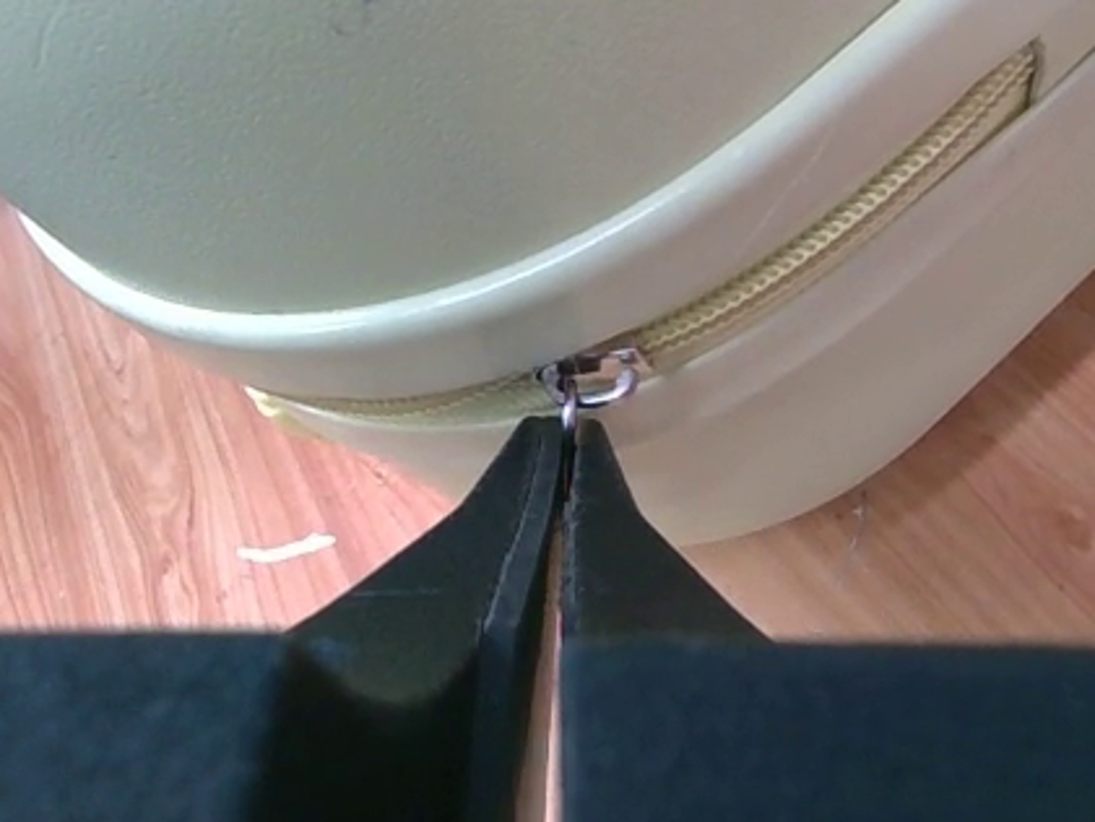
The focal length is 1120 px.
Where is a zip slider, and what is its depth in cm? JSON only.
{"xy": [589, 381], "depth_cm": 14.0}
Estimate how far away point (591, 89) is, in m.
0.11
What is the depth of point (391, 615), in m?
0.08
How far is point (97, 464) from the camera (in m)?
0.36
